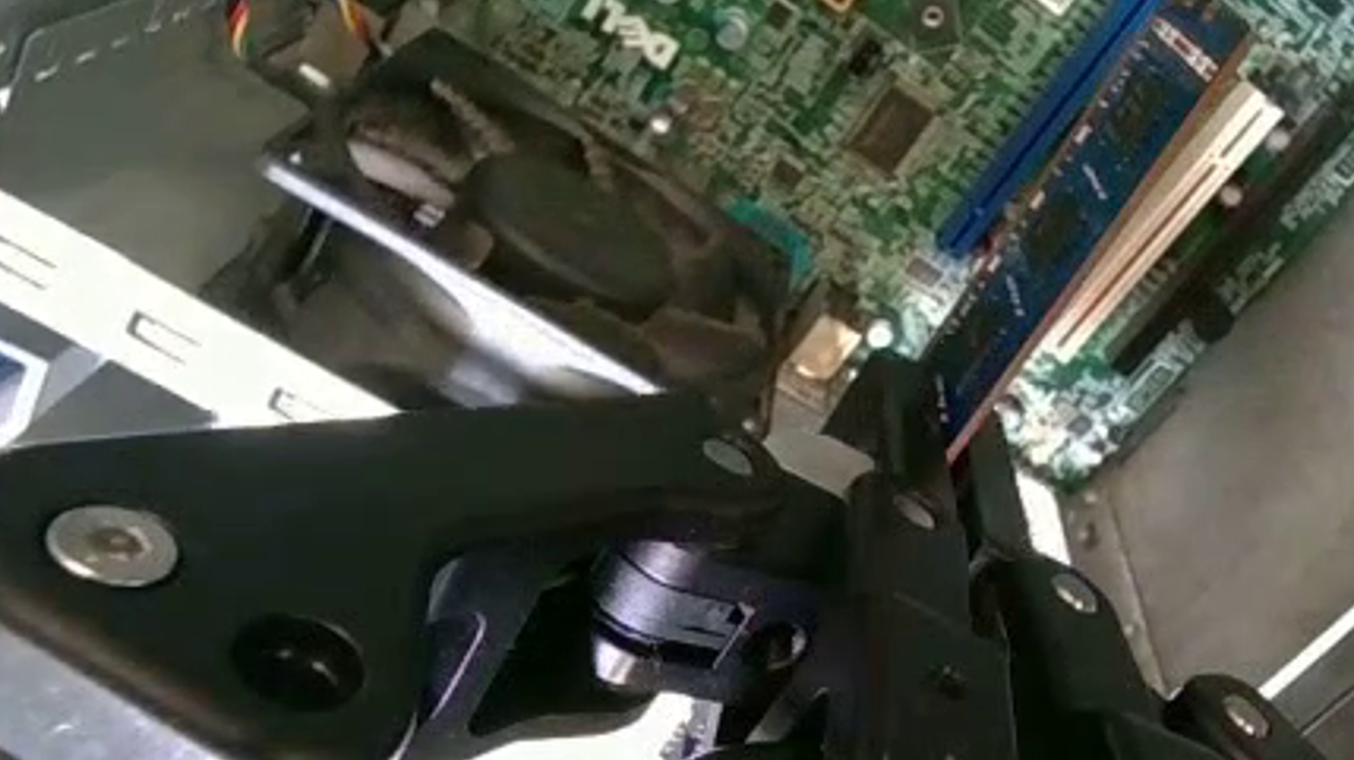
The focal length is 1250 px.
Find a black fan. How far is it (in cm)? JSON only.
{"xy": [626, 282], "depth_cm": 23.7}
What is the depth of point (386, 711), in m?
0.070
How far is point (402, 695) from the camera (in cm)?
7.2
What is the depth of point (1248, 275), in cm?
35.0
